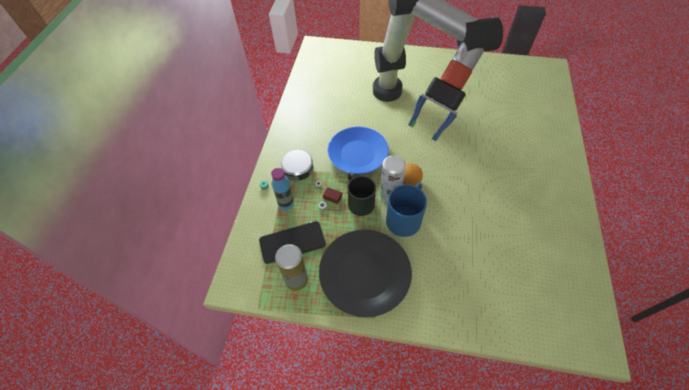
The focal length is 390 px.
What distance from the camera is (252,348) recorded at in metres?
1.72

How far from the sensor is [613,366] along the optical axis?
30.73 inches

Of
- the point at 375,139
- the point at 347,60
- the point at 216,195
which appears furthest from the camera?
the point at 216,195

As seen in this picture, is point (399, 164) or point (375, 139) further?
point (375, 139)

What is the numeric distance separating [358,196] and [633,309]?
1558mm

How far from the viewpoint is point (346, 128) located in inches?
44.01

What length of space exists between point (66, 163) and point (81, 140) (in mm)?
58

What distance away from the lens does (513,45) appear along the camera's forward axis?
239.0 cm

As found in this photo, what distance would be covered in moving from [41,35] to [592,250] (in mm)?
1213

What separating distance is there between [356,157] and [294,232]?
0.28m

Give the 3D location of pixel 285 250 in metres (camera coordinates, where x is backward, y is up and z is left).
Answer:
(-0.790, -0.112, 0.119)

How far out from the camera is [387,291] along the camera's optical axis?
34.27 inches

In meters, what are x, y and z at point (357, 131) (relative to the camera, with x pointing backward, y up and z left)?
(-1.120, 0.182, -0.036)

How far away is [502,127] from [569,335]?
58.6cm

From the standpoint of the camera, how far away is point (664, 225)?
1.99 m

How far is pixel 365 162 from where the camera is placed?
107.3 centimetres

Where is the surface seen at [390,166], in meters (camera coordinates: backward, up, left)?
(-0.900, 0.064, -0.105)

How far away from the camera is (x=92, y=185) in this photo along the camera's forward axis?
842 millimetres

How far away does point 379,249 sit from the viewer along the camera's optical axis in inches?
36.40

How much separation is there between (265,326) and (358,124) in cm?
108.3

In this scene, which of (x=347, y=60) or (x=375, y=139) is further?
(x=347, y=60)

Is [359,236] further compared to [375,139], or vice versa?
[375,139]

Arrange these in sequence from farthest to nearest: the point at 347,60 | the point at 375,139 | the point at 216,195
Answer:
the point at 216,195 > the point at 347,60 > the point at 375,139
